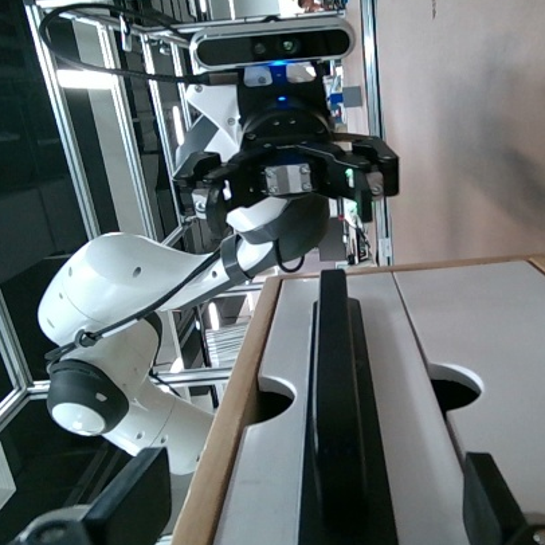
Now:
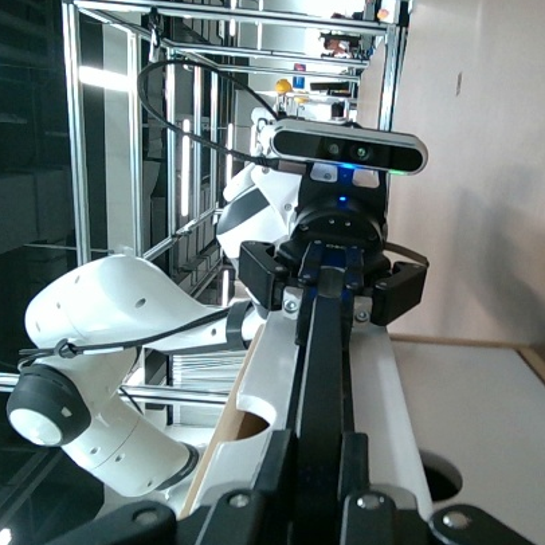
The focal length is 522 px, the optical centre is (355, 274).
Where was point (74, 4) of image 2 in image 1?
[37, 5]
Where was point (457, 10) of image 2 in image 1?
out of view
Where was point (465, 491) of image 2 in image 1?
[485, 394]
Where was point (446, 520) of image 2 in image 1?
on the gripper
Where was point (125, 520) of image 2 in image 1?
on the gripper
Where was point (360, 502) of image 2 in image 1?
on the gripper
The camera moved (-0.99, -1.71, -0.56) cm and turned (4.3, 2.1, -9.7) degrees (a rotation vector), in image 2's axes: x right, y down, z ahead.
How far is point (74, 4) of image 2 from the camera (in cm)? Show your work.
Same point in image 1: (37, 5)
Lens distortion: small
With the camera's turn undone = (37, 5) rotated by (-4.3, -2.1, 9.7) degrees = (70, -2)
Shift in y = -2 − 4 = -6 px, too small to triangulate
Depth ≈ 164.3 cm
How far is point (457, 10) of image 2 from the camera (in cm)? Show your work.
Same point in image 1: out of view, so can't triangulate
Depth ≈ 73.4 cm
